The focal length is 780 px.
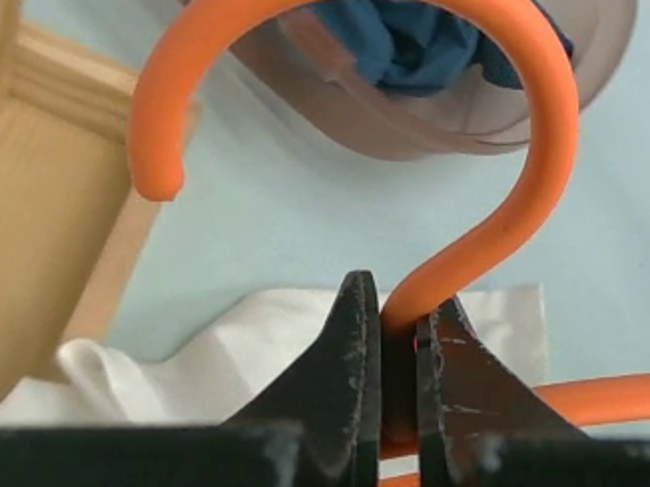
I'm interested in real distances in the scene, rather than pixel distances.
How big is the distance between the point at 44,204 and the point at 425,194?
0.792 feet

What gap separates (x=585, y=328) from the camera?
1.768ft

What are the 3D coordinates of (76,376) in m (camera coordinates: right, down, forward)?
(-0.096, 0.051, 0.320)

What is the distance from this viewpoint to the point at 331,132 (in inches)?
19.00

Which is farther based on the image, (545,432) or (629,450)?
(545,432)

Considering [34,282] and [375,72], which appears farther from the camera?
[375,72]

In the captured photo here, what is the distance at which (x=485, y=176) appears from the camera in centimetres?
56.0

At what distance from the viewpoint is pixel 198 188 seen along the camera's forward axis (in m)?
0.47

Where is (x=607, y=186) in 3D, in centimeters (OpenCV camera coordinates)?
(23.0, -4.6, 61.1)

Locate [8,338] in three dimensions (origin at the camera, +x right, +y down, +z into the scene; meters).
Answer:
(-0.148, 0.044, 0.388)

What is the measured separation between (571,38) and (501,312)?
20.4 cm

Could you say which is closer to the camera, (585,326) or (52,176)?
(52,176)

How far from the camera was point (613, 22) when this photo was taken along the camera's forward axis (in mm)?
526

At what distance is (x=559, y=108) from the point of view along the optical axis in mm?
102

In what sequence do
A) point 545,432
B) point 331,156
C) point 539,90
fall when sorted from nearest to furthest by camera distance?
point 545,432
point 539,90
point 331,156

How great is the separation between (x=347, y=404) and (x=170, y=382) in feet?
1.08

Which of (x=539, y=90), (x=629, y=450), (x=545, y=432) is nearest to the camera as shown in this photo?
(x=629, y=450)

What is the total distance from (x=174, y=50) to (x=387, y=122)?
32.7 centimetres

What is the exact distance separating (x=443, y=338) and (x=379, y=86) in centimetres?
44.1

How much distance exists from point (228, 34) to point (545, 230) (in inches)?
19.63

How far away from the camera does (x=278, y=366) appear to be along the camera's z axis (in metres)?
0.43

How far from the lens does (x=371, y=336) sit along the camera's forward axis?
0.11 m

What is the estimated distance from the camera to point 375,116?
42.8 centimetres
